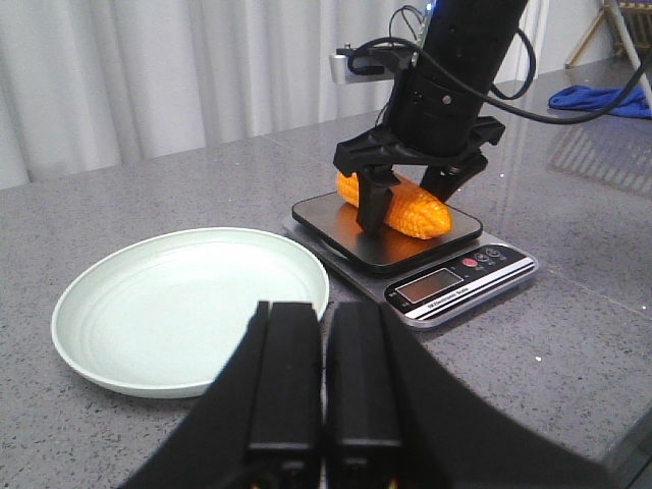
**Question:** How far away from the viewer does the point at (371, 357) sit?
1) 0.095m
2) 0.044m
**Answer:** 1

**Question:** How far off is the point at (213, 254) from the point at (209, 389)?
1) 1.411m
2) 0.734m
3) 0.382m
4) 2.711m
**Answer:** 3

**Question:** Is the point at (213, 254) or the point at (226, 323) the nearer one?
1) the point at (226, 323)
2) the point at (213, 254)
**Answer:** 1

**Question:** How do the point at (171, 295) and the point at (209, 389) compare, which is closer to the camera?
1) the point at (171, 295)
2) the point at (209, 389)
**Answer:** 2

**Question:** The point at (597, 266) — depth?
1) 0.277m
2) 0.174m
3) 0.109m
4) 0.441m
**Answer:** 4

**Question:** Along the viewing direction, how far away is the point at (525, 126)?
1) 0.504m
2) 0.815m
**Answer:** 2

